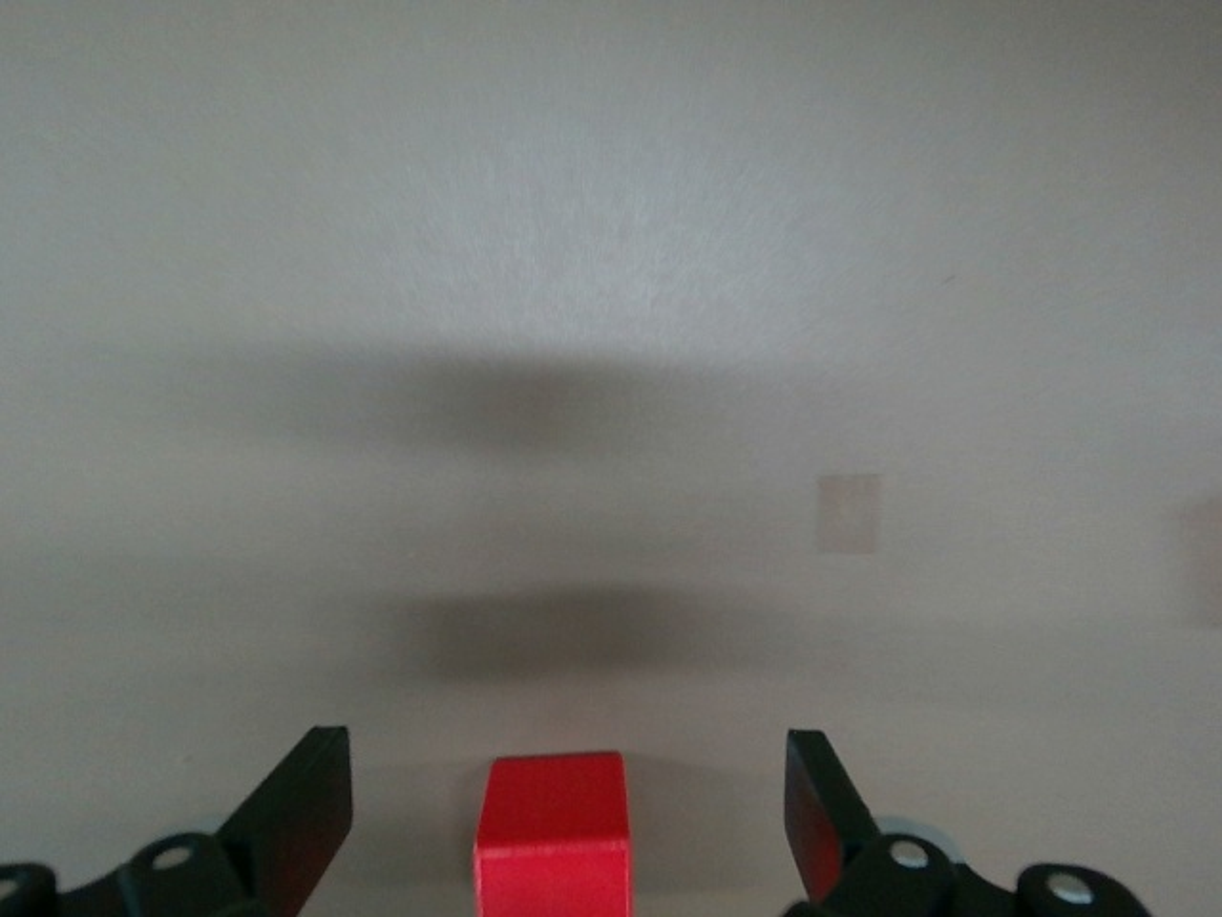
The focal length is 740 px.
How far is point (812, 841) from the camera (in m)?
0.128
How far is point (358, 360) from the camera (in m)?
0.246
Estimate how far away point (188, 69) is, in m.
0.227
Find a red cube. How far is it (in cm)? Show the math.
Pixel: (552, 830)
Edge pixels: (476, 834), (631, 834)
Size in pixels = 631 - 476 = 155 px
Actual size ≈ 5.0 cm
Distance from the camera = focal length · actual size / size in pixels = 740 · 5.0 / 155 = 23.9 cm
